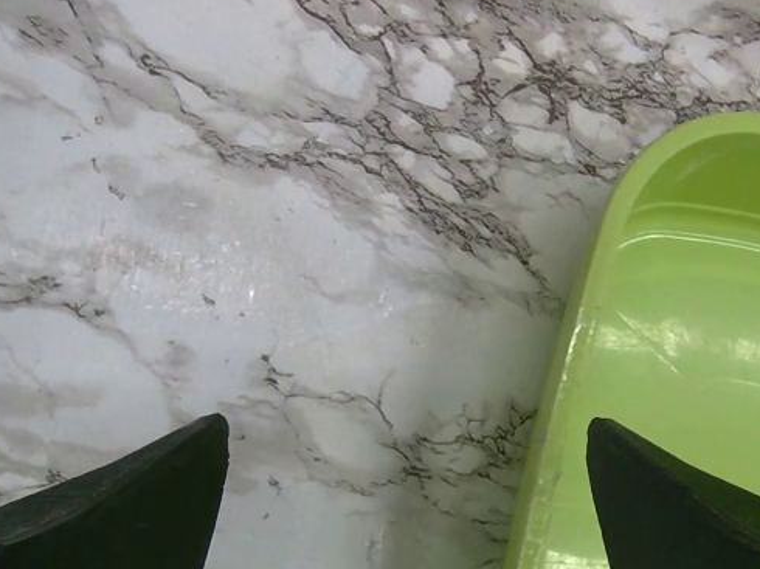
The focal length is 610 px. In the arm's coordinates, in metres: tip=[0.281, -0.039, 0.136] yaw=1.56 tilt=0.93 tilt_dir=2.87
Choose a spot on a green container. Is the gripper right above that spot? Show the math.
Green container: pixel (743, 327)
Where the gripper would land: (326, 402)
Gap right in the picture ≈ 0.211 m
Gap up in the picture ≈ 0.034 m
Picture right, in the arm's axes = (cos(yaw), sin(yaw)) = (cos(1.56), sin(1.56)) = (0.011, 1.000)
Picture up, in the arm's axes = (-sin(yaw), cos(yaw)) = (-1.000, 0.011)
Move = gap right × picture right + gap up × picture up = 0.211 × (0.011, 1.000) + 0.034 × (-1.000, 0.011) = (-0.032, 0.211) m
Target = tip + move = (0.281, -0.039) + (-0.032, 0.211) = (0.249, 0.172) m
Distance to move = √((-0.032)² + 0.211²) = 0.213 m
Lined up (within 0.02 m)? 0.213 ≥ 0.02, so no
